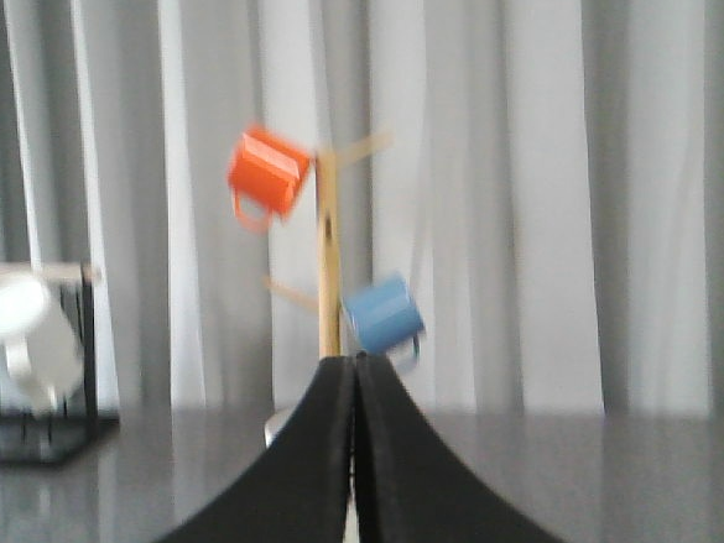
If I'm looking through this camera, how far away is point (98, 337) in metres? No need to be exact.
0.81
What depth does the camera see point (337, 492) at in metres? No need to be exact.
0.07
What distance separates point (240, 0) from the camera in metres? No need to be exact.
0.78
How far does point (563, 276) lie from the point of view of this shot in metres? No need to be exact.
0.74
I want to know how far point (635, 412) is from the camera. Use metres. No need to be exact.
0.74
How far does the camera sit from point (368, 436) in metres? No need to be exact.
0.09
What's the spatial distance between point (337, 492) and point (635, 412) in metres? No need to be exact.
0.76
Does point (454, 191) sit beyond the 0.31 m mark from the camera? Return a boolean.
true
